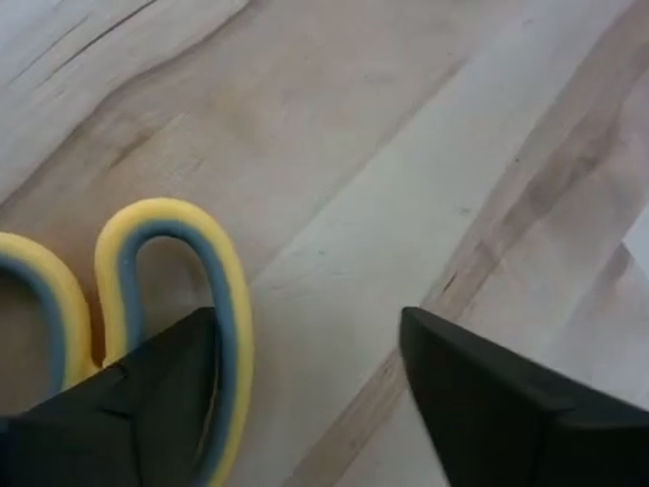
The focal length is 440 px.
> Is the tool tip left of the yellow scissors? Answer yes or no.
no
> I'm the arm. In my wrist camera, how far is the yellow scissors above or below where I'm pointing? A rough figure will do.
up 3cm
